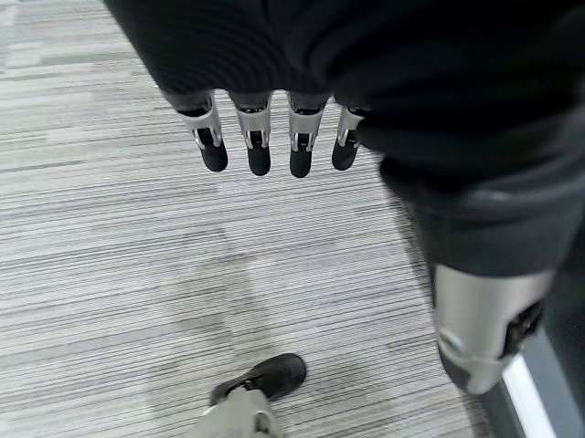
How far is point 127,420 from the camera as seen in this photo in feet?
1.63

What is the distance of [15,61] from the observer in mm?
735

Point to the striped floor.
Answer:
(138, 274)

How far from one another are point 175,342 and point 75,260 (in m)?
0.27

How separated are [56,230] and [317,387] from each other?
2.039ft

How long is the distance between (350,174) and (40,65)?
2.819ft

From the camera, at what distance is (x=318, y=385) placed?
561 millimetres

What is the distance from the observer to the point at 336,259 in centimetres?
66.2

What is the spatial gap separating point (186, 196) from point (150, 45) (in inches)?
25.32

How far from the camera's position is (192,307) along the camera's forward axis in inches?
22.73

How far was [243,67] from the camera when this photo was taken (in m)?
0.07

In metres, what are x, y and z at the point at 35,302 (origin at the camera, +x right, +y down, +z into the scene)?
(-0.499, 0.130, 0.539)

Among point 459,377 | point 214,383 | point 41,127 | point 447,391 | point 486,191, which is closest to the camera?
point 486,191

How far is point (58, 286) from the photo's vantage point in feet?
1.82

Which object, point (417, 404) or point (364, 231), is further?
point (364, 231)

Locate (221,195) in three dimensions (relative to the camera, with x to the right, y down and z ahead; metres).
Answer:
(-0.184, -0.091, 0.677)

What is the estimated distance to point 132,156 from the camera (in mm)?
682

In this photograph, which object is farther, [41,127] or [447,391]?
[41,127]
